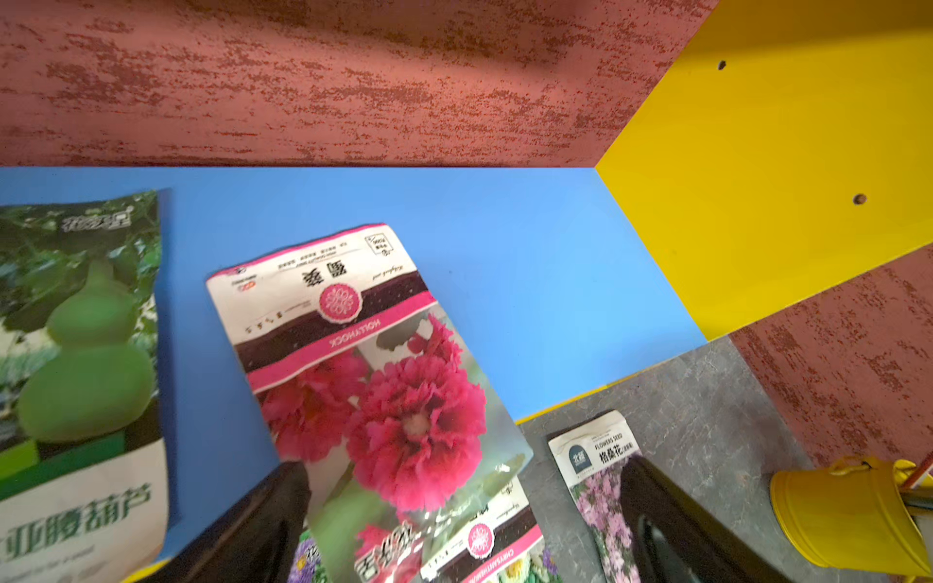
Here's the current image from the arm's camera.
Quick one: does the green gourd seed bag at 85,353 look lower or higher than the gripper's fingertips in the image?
higher
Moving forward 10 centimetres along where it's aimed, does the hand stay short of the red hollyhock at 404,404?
no
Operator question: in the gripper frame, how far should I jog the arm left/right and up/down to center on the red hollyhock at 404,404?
left: 3.2 centimetres and down: 4.4 centimetres
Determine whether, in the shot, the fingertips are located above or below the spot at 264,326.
below
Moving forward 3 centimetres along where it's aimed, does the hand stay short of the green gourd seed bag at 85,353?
yes
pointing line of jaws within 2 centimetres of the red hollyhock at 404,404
no
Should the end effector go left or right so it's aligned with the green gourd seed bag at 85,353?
left
